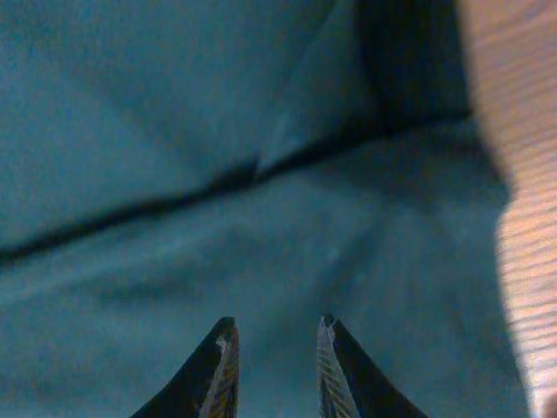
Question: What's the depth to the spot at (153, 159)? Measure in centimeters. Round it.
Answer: 19 cm

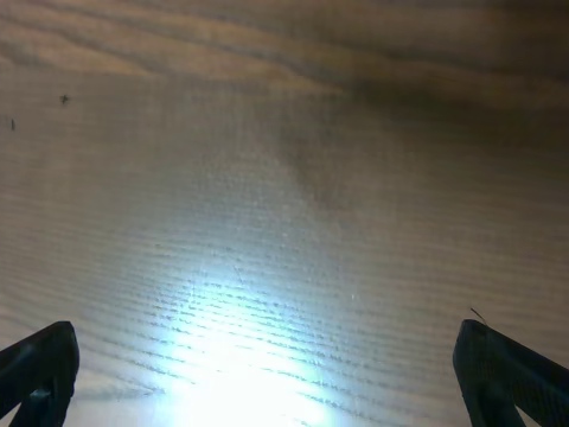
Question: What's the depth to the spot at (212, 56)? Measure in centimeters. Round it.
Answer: 20 cm

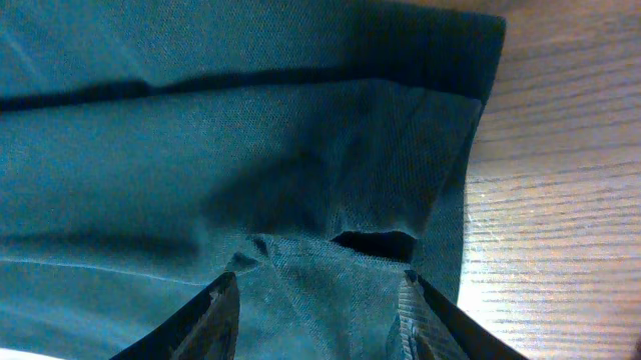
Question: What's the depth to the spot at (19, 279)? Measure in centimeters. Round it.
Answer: 20 cm

